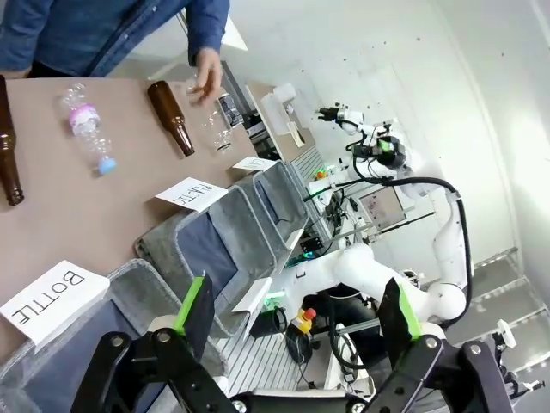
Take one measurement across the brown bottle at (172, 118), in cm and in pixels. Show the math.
True size ~ 5.3 cm
Edges: (161, 124), (182, 114)
Apparent size = sqrt((182 - 161)**2 + (124 - 114)**2) = 23 px
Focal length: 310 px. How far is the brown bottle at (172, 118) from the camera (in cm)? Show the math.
Depth = focal length * true size / apparent size = 310 * 5.3 / 23 = 71.4 cm
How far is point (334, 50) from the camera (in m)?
3.171
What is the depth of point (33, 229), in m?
0.342
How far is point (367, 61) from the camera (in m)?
3.126
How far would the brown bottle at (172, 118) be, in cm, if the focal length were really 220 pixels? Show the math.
Depth = focal length * true size / apparent size = 220 * 5.3 / 23 = 50.7 cm
